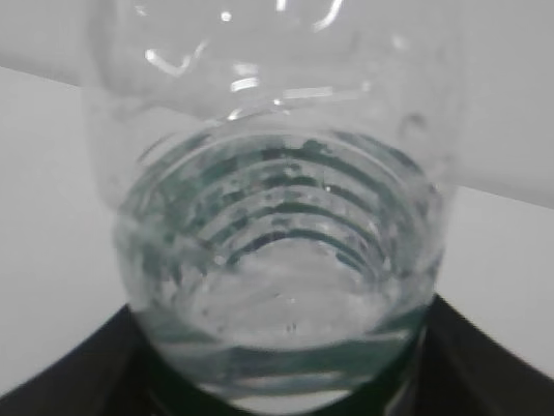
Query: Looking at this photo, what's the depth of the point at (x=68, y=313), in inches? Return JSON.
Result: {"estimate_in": 10.8}
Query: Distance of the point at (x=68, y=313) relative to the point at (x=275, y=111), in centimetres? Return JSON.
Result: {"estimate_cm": 17.8}
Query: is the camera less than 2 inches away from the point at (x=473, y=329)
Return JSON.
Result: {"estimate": false}
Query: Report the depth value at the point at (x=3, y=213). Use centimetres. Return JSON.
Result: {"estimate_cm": 33.6}
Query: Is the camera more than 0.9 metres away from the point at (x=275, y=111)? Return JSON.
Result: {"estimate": false}
